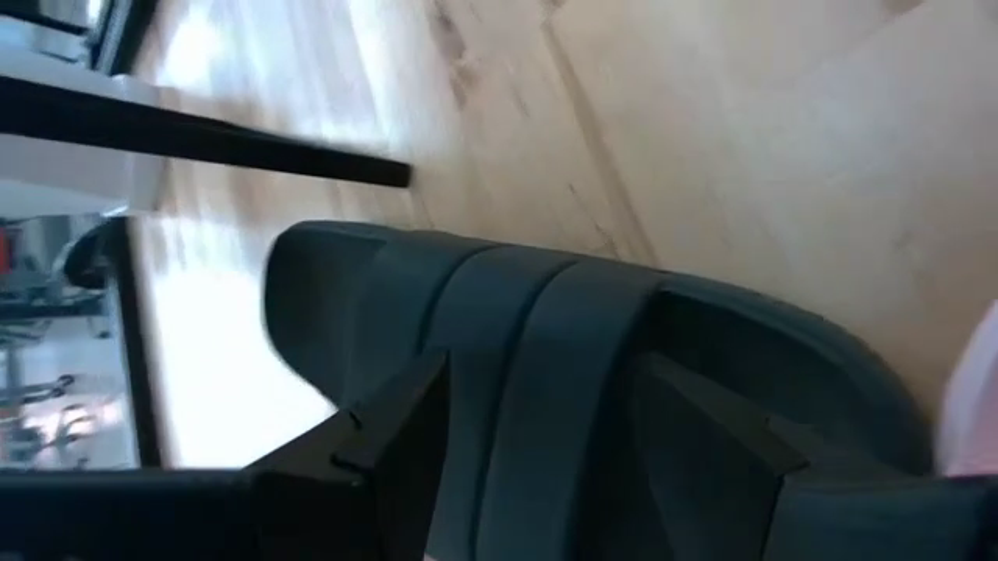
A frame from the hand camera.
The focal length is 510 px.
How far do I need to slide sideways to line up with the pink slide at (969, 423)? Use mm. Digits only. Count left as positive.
-81
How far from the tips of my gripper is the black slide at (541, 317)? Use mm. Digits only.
14
